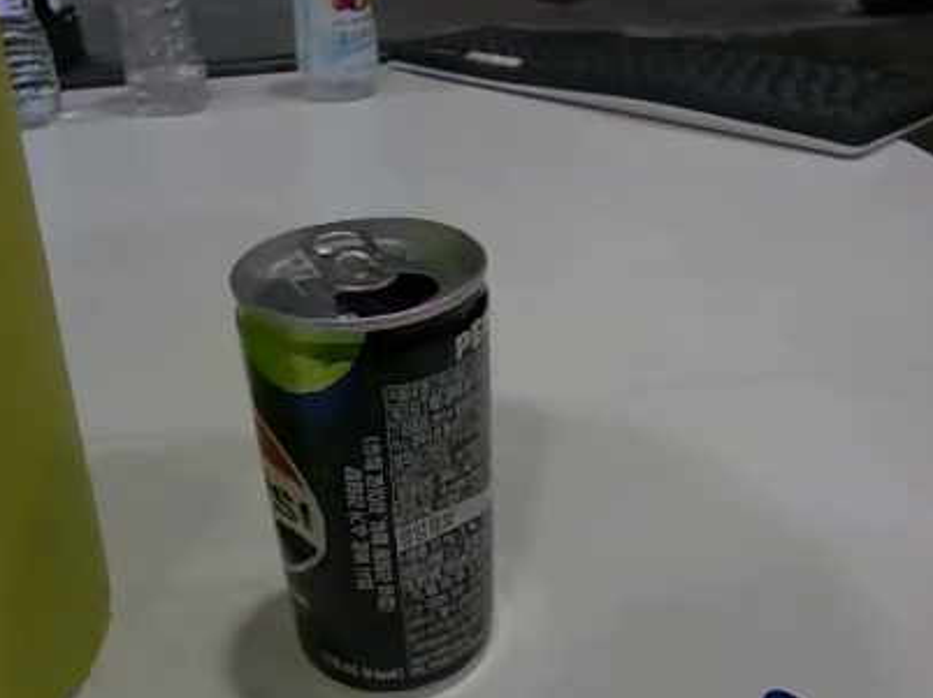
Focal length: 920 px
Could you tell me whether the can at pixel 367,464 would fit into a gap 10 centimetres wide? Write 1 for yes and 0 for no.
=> 1
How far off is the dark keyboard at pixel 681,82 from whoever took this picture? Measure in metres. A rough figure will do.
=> 0.62 metres
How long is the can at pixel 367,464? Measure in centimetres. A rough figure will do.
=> 11 centimetres
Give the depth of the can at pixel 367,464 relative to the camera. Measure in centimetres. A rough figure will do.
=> 18 centimetres
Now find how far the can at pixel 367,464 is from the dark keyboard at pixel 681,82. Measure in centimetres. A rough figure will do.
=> 55 centimetres
